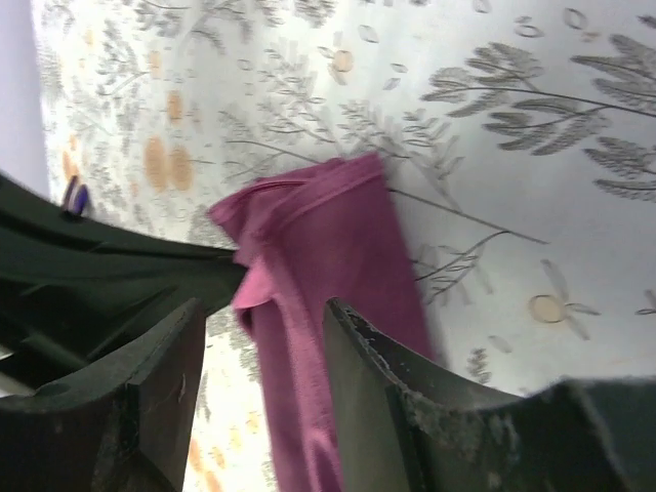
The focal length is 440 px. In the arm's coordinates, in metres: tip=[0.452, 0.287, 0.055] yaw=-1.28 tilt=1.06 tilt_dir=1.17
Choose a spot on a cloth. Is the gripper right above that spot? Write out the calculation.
Cloth: pixel (311, 220)
Where the gripper would land: (306, 292)
Error right in the image ≈ -0.005 m
Error up in the image ≈ 0.025 m
Image right, in the arm's axes = (cos(yaw), sin(yaw)) = (cos(-1.28), sin(-1.28)) = (0.287, -0.958)
Image up, in the arm's axes = (-sin(yaw), cos(yaw)) = (0.958, 0.287)
Move = error right × image right + error up × image up = -0.005 × (0.287, -0.958) + 0.025 × (0.958, 0.287) = (0.023, 0.012) m
New position = tip + move = (0.452, 0.287) + (0.023, 0.012) = (0.475, 0.299) m
Length of the move = √(0.023² + 0.012²) = 0.026 m
Lined up (within 0.02 m)? 0.026 ≥ 0.02, so no
